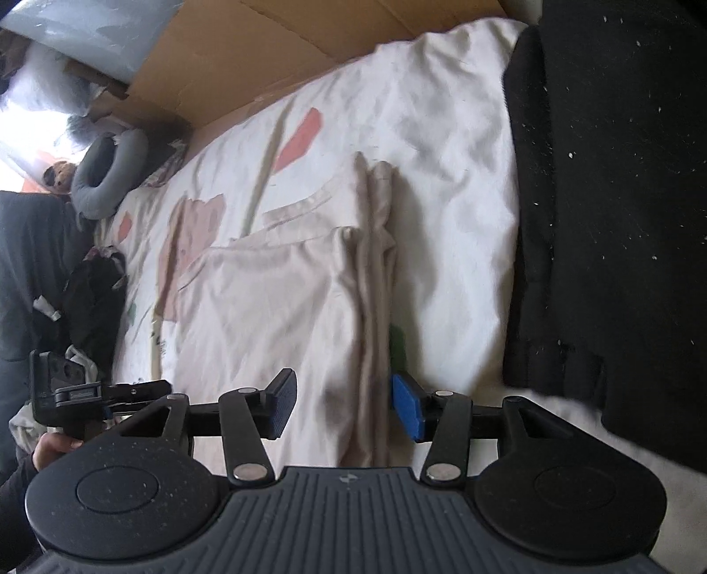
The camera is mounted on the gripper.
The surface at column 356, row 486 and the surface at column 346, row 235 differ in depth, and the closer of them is the surface at column 356, row 486.
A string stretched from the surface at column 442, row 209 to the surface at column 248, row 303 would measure 5.6 inches.
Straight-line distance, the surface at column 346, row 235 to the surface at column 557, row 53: 6.5 inches.
